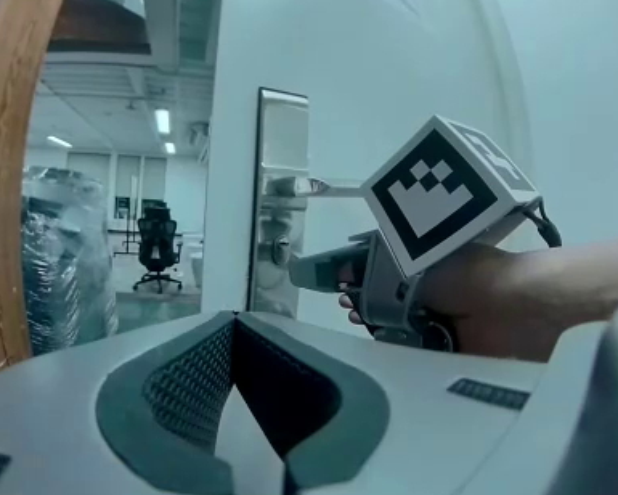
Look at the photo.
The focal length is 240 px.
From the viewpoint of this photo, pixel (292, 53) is 10.5 in away.
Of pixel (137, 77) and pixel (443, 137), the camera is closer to pixel (443, 137).
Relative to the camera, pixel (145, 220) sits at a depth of 97.2 in.
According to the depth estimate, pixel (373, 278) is 6.0 in from the camera.
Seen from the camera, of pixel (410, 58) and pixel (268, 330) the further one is pixel (410, 58).
